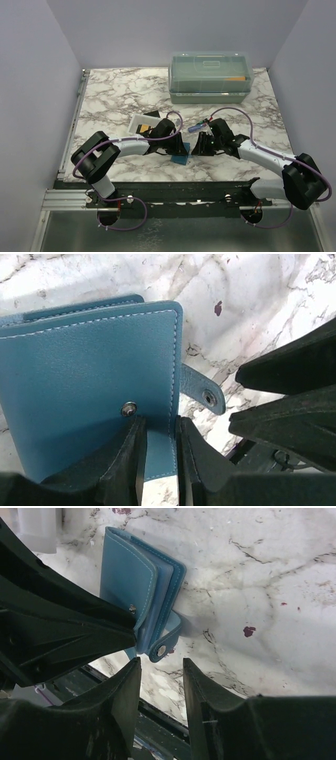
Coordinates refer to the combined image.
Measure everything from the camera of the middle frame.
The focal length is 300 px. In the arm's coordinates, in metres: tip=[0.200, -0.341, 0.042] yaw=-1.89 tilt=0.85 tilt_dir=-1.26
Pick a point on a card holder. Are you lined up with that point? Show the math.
Card holder: at (74, 390)
Where the gripper would land if lowered straight down: (159, 422)
Error right in the image ≈ -0.038 m
Error up in the image ≈ 0.028 m
Image right, in the arm's axes = (cos(yaw), sin(yaw)) = (cos(-1.89), sin(-1.89)) = (-0.314, -0.949)
Image up, in the arm's axes = (-sin(yaw), cos(yaw)) = (0.949, -0.314)
Move = error right × image right + error up × image up = -0.038 × (-0.314, -0.949) + 0.028 × (0.949, -0.314) = (0.039, 0.027) m
New position = tip + move = (0.200, -0.341) + (0.039, 0.027) = (0.239, -0.314) m
Distance to move = √(0.039² + 0.027²) = 0.047 m
Lined up (within 0.02 m)? 0.047 ≥ 0.02, so no
